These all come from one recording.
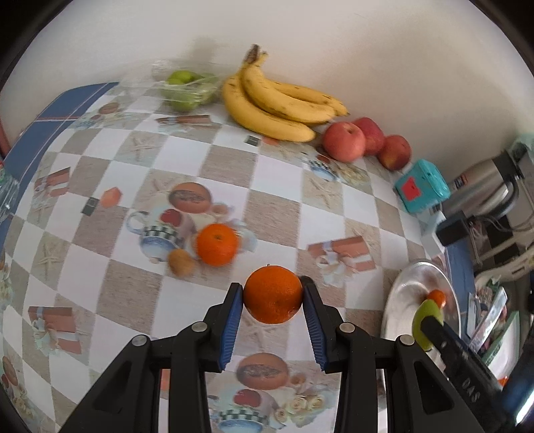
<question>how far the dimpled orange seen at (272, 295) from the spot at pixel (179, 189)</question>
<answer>6.9 inches</answer>
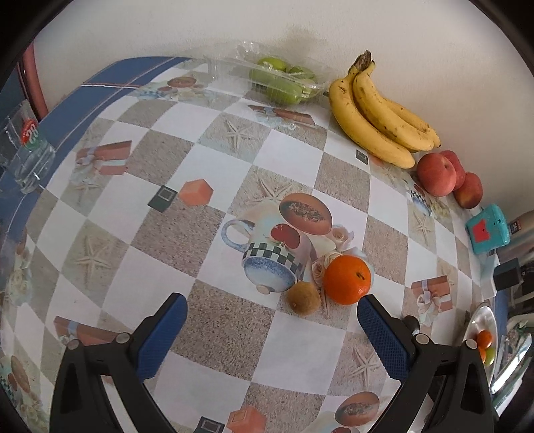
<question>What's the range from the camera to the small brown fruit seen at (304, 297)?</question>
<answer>5.5 inches</answer>
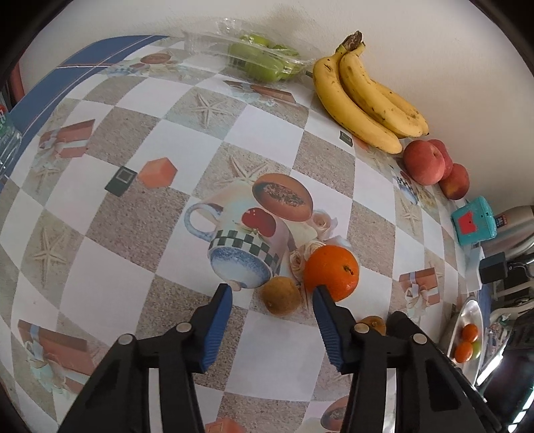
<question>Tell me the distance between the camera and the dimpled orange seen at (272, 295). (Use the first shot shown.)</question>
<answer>4.2 inches</answer>
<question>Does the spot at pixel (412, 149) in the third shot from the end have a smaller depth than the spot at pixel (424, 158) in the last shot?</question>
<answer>no</answer>
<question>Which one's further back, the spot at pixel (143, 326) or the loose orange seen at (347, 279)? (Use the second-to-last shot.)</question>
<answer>the loose orange seen at (347, 279)</answer>
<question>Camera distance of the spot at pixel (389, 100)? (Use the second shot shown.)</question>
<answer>8.9 inches</answer>
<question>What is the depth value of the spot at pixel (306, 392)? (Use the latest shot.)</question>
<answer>4.7 inches</answer>
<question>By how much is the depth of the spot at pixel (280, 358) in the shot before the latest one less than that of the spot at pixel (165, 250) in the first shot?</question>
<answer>2.0 inches</answer>
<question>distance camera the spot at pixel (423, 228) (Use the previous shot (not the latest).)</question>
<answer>8.7 inches</answer>
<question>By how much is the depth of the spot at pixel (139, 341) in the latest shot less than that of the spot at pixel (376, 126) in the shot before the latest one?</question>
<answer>6.4 inches</answer>
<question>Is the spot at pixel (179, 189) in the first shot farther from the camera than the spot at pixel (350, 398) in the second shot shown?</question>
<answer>yes</answer>
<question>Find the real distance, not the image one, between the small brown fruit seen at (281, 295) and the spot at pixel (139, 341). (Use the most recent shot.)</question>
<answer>3.2 inches</answer>
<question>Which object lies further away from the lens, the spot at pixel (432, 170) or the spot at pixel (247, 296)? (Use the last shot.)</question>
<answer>the spot at pixel (432, 170)</answer>
